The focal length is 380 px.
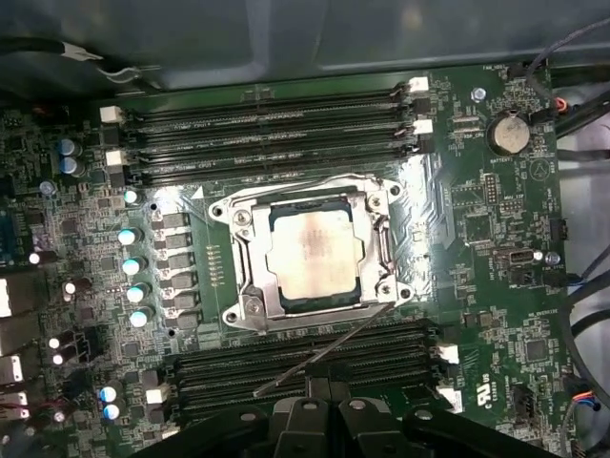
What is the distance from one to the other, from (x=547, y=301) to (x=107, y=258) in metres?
0.246

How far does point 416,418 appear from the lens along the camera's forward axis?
10.8 centimetres

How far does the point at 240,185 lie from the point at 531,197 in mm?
164

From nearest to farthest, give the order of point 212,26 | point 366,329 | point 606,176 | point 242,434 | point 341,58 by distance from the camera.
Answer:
point 242,434 → point 212,26 → point 341,58 → point 366,329 → point 606,176

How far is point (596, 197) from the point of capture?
0.758 feet

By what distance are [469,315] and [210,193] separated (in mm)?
158

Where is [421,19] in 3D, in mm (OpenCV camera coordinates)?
(48, -88, 153)

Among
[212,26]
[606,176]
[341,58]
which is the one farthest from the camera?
[606,176]

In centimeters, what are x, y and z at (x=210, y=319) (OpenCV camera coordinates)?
(-5.0, 4.6, 20.1)

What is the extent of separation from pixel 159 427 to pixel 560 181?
274 mm

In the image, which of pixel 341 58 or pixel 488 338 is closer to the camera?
pixel 341 58

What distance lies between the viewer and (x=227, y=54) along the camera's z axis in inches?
6.72

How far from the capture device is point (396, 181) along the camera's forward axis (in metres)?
0.205

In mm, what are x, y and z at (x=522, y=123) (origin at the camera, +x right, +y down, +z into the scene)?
(119, -60, 204)

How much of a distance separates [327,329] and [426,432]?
10.4 centimetres

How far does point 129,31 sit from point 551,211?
0.230 m

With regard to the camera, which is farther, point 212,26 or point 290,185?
point 290,185

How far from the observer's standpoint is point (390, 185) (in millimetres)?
205

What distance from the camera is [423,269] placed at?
0.209 m

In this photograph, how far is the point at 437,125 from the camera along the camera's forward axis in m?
0.206

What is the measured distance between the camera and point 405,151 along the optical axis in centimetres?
19.7

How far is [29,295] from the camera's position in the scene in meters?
0.179
